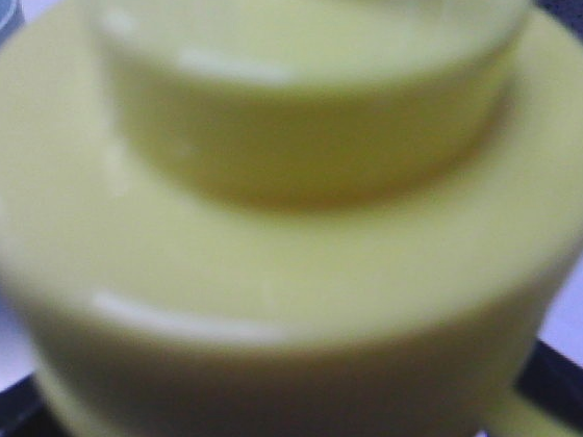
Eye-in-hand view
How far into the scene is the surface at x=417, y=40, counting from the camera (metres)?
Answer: Measured from the camera, the surface at x=417, y=40 is 0.071 metres away.
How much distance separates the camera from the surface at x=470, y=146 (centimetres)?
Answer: The surface at x=470, y=146 has a depth from the camera of 7.0 centimetres.
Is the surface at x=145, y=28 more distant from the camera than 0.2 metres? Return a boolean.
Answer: false
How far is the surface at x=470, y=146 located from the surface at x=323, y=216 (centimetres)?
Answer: The surface at x=470, y=146 and the surface at x=323, y=216 are 2.4 centimetres apart.
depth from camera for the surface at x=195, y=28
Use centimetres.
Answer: The distance between the lens and the surface at x=195, y=28 is 7.3 centimetres.
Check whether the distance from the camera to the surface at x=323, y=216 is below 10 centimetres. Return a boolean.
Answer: true
